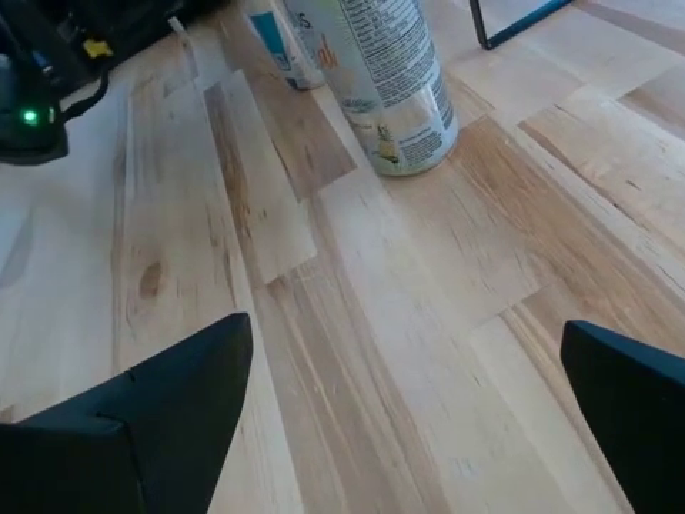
Say which is nearer to the lens: the surface at (296, 314) or the surface at (170, 169).
Answer:
surface at (296, 314)
In this picture, how far from the camera is the white can at (387, 72)? I need it in metres.
Answer:
0.215
which is deeper the surface at (570, 196) or the surface at (157, 457)
Answer:
surface at (570, 196)
Pick the nearer of the surface at (592, 190) and the surface at (56, 277).
Answer:
surface at (592, 190)
Less than 0.1 meters between the lens and the surface at (592, 169)? (Y/N)
Answer:
N
How long would a straight line from the white can at (387, 72) to the surface at (296, 314) be? I need it in metres.
Answer:
0.127
